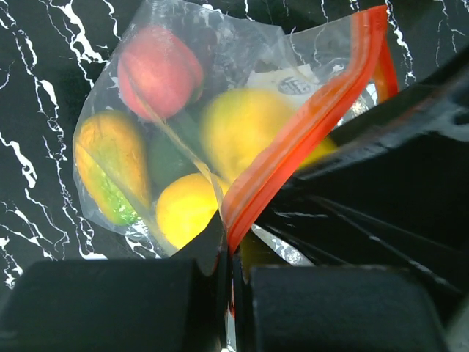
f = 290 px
Q: Does a 10cm opening suffice to grasp the red fruit across its width?
A: Yes
